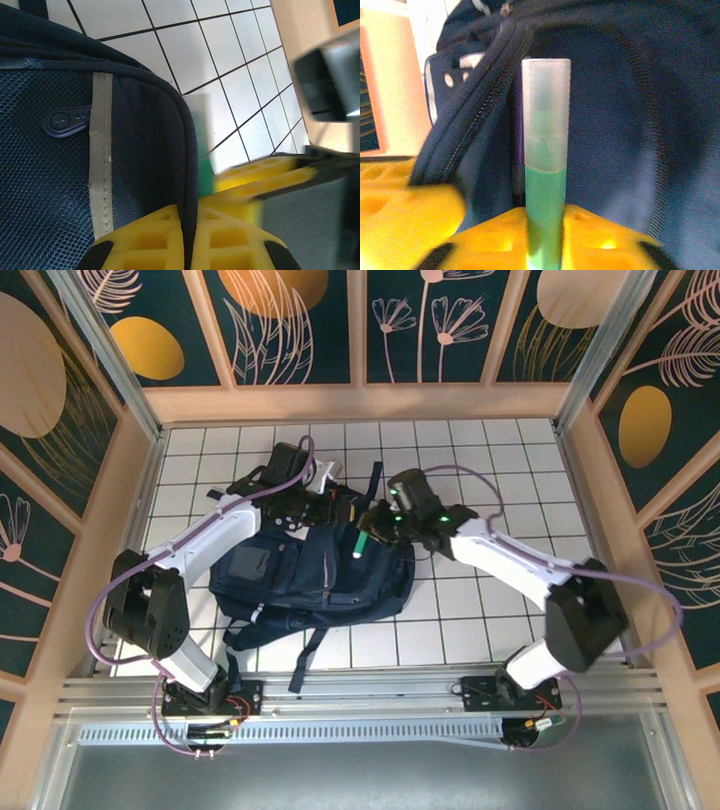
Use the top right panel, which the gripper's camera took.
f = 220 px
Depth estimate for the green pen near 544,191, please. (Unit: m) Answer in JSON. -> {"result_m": 0.083}
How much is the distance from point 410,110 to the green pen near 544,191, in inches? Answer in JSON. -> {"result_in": 26.0}
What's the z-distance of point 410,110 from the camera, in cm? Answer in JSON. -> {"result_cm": 62.2}
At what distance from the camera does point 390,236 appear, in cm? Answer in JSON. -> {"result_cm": 7.5}
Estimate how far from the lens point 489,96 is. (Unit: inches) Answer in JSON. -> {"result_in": 3.6}
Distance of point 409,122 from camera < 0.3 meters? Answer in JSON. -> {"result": false}
